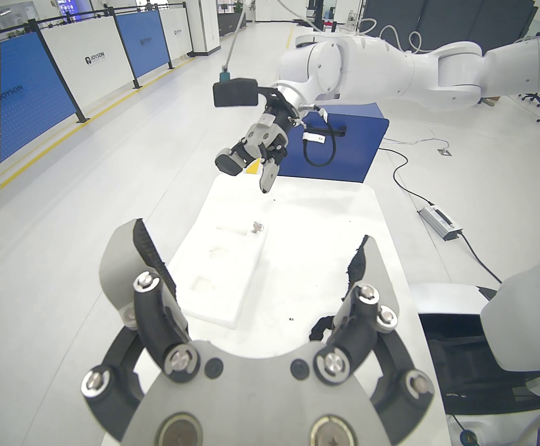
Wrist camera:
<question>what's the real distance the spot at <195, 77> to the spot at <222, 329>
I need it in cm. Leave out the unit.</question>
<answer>488.2</answer>
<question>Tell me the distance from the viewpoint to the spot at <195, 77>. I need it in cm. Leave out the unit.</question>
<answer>392.5</answer>
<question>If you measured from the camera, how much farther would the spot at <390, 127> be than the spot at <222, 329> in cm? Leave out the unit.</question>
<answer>206.3</answer>
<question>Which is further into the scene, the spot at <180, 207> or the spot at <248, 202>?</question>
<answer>spot at <180, 207></answer>
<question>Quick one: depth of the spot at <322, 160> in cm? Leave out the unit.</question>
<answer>78.5</answer>
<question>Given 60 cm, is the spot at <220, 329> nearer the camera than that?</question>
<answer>Yes</answer>
